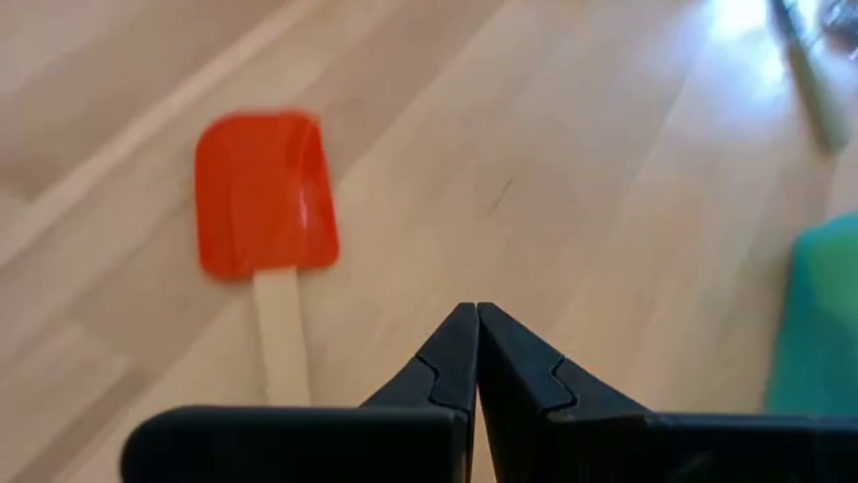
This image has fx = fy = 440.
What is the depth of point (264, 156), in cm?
21.9
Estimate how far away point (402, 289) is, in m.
0.23
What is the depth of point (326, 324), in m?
0.21
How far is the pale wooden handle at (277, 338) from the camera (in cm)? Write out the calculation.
Physical size: about 1.9 cm
Opposite edges: (260, 340), (303, 335)
Size in pixels = sqrt((303 - 260)^2 + (340 - 335)^2) = 43 px
Distance from the camera = focal length * physical size / size in pixels = 440 * 1.9 / 43 = 19.4 cm
